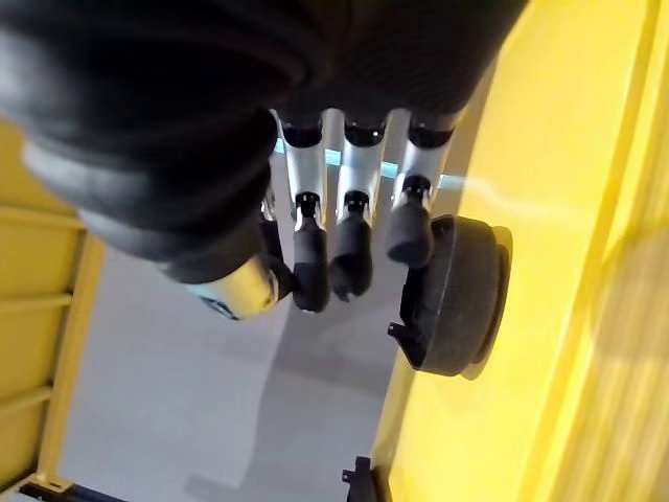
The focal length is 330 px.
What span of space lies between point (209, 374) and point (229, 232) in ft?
2.823

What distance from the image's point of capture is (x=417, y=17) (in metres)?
0.072

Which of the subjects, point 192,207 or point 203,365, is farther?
point 203,365

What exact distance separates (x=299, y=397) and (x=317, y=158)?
2.627 ft

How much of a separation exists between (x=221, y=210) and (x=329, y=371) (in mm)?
834

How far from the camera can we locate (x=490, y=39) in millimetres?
78

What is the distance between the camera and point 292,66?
65mm

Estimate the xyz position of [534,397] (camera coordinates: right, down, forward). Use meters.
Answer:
(0.119, 0.072, 0.180)

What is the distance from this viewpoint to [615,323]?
0.153 meters

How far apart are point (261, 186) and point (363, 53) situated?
0.039 meters

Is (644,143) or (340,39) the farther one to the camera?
(644,143)

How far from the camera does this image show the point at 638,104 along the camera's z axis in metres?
0.156

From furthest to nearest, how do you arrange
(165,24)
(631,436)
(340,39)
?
1. (631,436)
2. (340,39)
3. (165,24)

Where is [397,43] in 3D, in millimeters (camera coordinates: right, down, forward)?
(19, -51, 76)

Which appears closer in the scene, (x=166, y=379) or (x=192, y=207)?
(x=192, y=207)

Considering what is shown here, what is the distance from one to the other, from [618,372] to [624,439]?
3.0cm

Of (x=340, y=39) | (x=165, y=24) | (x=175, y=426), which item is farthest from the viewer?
(x=175, y=426)

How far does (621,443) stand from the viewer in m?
0.147

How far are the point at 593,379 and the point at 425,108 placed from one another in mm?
152

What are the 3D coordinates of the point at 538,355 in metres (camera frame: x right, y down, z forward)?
(0.125, 0.050, 0.185)

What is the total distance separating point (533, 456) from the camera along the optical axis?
171mm

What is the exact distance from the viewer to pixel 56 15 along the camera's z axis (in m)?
0.041

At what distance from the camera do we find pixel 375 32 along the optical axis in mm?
73
